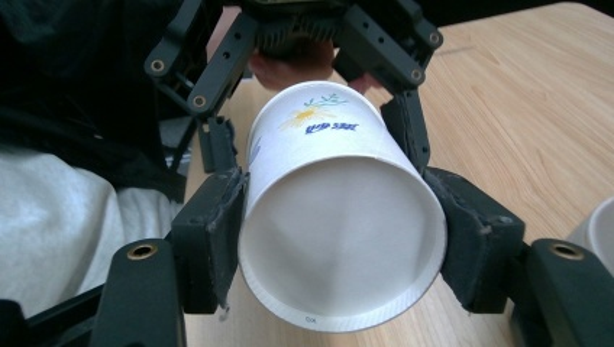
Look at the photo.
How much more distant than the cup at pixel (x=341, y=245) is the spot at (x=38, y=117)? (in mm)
around 178 mm
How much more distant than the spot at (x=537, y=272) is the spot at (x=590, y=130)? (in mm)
around 246 mm
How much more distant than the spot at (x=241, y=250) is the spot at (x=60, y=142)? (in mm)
around 195 mm
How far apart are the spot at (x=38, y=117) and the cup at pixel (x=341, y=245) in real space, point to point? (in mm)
around 298 mm
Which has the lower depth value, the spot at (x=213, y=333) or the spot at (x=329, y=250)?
the spot at (x=329, y=250)
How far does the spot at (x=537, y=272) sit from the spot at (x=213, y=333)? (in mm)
around 224 mm
